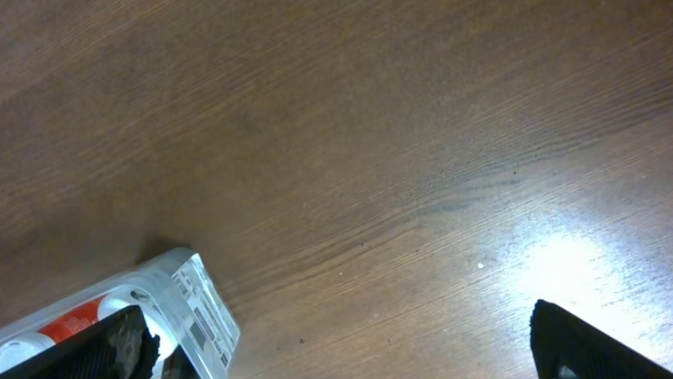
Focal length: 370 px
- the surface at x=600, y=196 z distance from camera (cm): 34.3
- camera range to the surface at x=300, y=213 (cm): 34.4
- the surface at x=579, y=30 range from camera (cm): 31.5
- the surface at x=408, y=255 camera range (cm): 35.2
